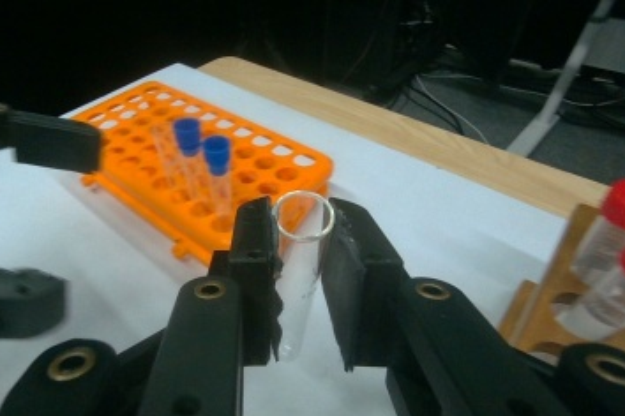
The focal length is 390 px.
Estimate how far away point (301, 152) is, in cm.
31.2
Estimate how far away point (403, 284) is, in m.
0.068
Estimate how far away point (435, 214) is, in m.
0.320
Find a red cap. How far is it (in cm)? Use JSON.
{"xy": [618, 207], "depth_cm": 14.3}
